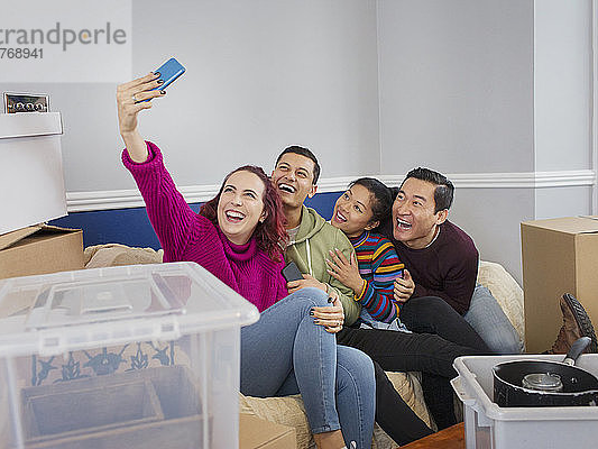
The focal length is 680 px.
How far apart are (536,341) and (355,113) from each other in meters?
1.57

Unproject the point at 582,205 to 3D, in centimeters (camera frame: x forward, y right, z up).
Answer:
(316, 132, 9)

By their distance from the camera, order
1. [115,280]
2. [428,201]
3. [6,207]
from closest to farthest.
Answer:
[115,280] < [6,207] < [428,201]

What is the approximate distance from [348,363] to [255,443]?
2.51ft

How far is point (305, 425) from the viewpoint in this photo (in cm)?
180

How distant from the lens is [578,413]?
101cm

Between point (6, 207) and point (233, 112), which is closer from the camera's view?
point (6, 207)

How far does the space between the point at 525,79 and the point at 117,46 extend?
1.76 m

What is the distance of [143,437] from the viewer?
0.87m

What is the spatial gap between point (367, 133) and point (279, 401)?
1891 mm

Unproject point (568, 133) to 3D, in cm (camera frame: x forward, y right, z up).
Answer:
(310, 122, 42)

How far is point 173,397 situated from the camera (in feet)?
3.01

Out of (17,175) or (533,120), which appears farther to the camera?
(533,120)

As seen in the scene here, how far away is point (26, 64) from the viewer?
244 centimetres

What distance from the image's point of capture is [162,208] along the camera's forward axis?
70.7 inches

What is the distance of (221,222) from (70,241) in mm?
422

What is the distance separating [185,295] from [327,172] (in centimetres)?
238

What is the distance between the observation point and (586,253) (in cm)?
194

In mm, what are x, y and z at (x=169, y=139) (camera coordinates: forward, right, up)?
(2774, -524, 344)

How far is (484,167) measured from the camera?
3191mm

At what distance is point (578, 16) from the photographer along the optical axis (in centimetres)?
306

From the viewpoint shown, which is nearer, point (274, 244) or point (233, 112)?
point (274, 244)

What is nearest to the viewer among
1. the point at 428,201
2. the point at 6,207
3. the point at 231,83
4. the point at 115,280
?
the point at 115,280
